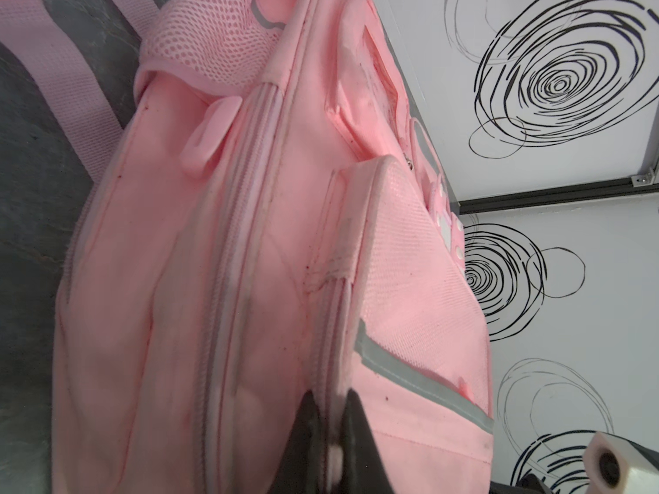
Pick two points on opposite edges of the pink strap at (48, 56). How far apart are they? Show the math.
True span ≈ 2.4 cm
Edges: (28, 71), (71, 41)
Span in the image = √((71 - 28)² + (71 - 41)²) = 52 px
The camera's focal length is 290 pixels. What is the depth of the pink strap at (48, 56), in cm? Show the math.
Depth = focal length × true span / span in the image = 290 × 2.4 / 52 = 13.4 cm
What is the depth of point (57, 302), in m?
0.13
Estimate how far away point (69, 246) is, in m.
0.14
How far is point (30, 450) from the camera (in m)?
0.12
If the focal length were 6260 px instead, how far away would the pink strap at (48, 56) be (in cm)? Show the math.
Depth = focal length × true span / span in the image = 6260 × 2.4 / 52 = 288.9 cm
